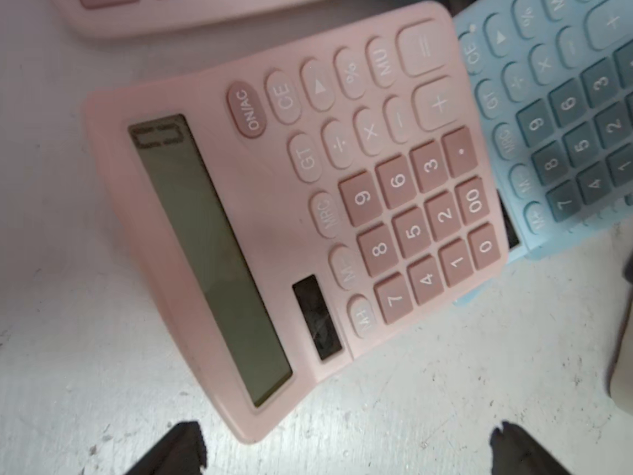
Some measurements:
TCP aim correction toward the pink calculator at (299,219): 1.6 cm left / 3.1 cm up.
forward distance from the fingertips along the gripper's axis to the pink calculator at (299,219): 6.3 cm.
